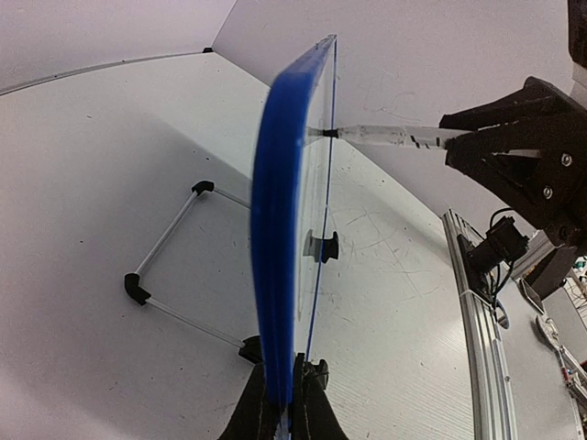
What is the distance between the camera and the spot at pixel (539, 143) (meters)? Somewhere near 0.110m.
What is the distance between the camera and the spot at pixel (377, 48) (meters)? Somewhere near 0.612m.
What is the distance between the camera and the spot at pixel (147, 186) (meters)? Somewhere near 0.296m.
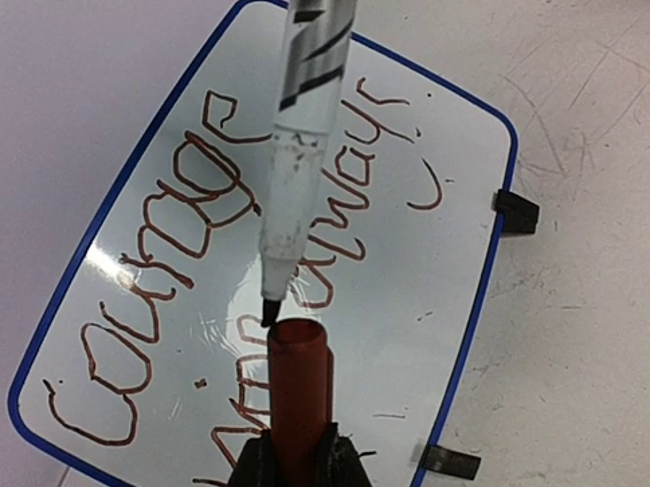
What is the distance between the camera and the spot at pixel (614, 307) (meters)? Somewhere near 0.224m.
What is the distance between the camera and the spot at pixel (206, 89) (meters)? Somewhere near 0.246m.
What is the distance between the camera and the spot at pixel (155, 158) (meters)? Somewhere near 0.228m.
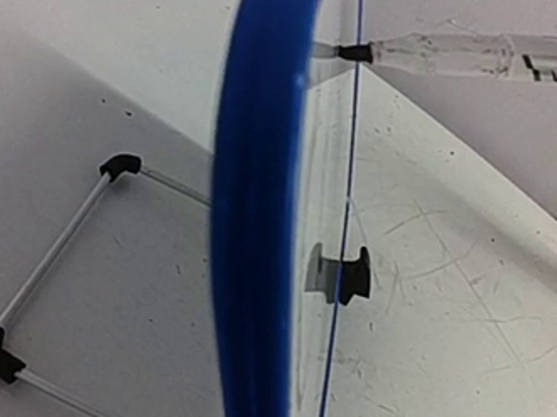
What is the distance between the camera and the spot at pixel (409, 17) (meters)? Somewhere near 0.690m.
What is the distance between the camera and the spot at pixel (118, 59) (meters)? Somewhere near 0.423m.
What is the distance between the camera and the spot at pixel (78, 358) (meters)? Somewhere near 0.237m.
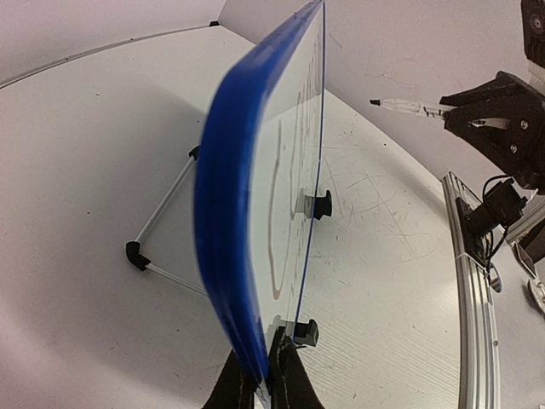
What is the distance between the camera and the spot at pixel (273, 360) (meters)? Somewhere near 0.074m.
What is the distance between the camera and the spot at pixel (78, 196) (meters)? Somewhere near 0.222m.
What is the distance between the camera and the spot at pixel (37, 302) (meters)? Somewhere near 0.154m.
